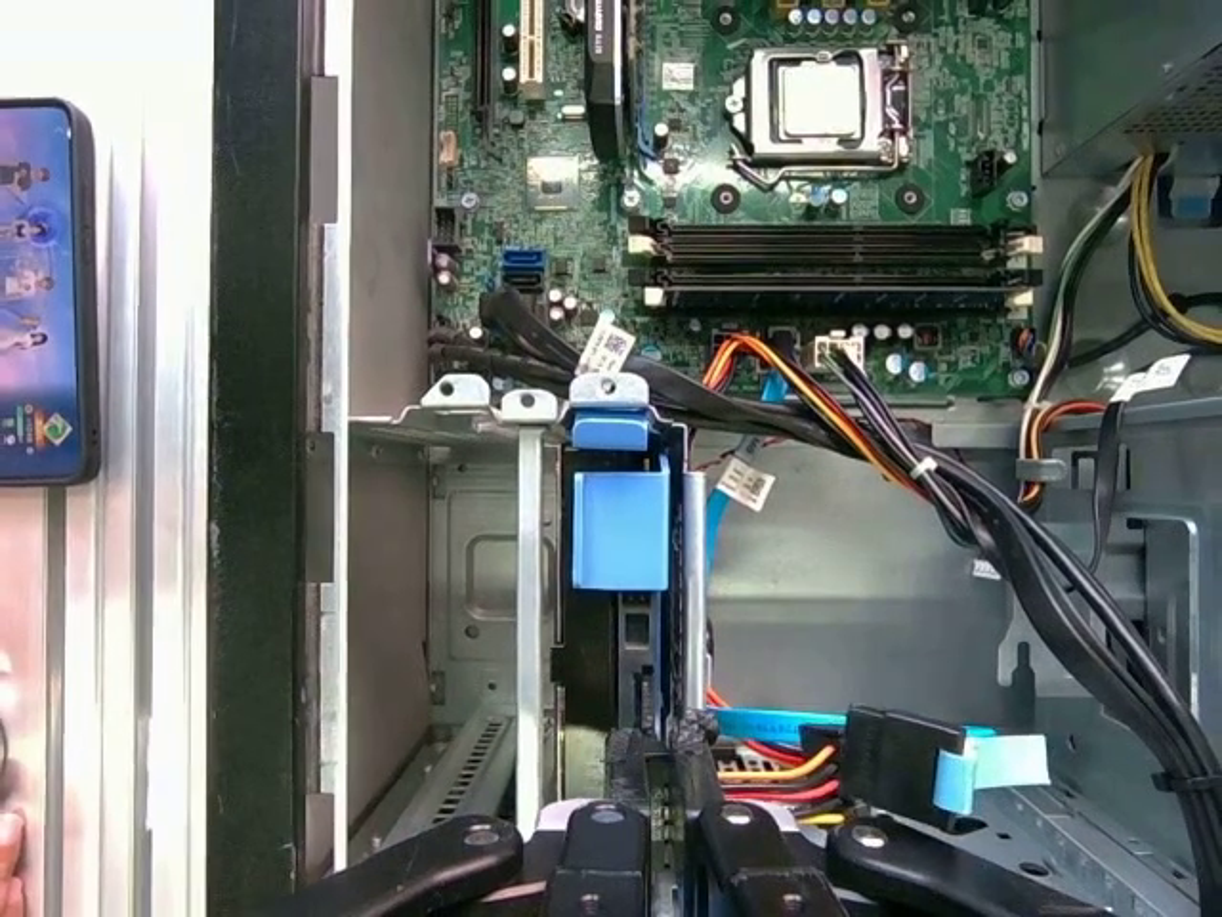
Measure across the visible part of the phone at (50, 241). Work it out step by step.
Physical size ≈ 16.6 cm
Edges: (50, 100), (50, 484)
Size in the image = 484 - 100 = 384 px
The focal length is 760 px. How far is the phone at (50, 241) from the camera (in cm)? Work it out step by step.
Depth = focal length * physical size / size in the image = 760 * 16.6 / 384 = 32.9 cm
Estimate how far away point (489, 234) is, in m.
0.311
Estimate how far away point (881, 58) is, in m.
0.308
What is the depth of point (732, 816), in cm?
11.4
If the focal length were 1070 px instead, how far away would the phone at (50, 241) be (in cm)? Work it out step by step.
Depth = focal length * physical size / size in the image = 1070 * 16.6 / 384 = 46.3 cm
